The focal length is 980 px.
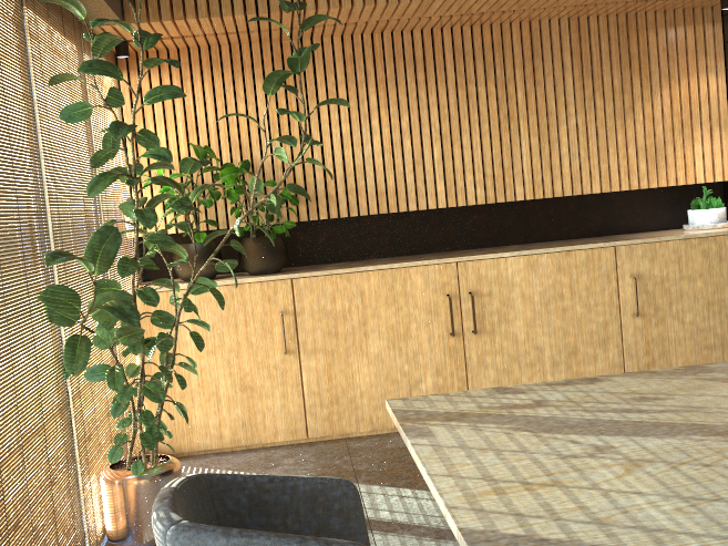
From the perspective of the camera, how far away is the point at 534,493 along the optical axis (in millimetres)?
2645

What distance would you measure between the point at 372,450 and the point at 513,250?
6.10 feet

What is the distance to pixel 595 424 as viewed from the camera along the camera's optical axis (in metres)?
3.32

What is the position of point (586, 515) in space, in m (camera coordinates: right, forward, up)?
(0.55, 2.43, -0.60)

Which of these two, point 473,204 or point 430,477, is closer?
point 430,477

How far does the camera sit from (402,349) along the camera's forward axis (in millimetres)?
7339

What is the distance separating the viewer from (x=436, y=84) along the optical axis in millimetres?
8043

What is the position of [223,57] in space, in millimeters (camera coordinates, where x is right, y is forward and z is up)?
(-1098, 7682, 1687)

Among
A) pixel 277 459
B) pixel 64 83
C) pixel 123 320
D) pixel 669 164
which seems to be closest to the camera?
pixel 123 320

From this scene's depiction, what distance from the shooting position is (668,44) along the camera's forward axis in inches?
314

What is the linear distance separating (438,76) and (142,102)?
2.37 meters

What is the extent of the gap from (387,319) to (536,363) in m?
1.19

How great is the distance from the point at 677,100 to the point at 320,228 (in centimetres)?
310

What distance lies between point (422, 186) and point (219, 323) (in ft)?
6.50

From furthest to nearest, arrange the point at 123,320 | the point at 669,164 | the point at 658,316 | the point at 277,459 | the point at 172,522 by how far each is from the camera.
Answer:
the point at 669,164 → the point at 658,316 → the point at 277,459 → the point at 123,320 → the point at 172,522

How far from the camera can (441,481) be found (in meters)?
2.84

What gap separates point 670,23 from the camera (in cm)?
797

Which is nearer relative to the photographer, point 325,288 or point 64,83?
point 64,83

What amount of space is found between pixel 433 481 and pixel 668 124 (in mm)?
5948

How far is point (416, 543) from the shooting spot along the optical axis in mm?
4996

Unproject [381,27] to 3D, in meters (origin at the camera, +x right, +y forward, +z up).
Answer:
(0.14, 7.51, 1.88)

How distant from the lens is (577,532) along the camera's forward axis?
7.62 ft

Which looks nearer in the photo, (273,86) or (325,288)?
(273,86)
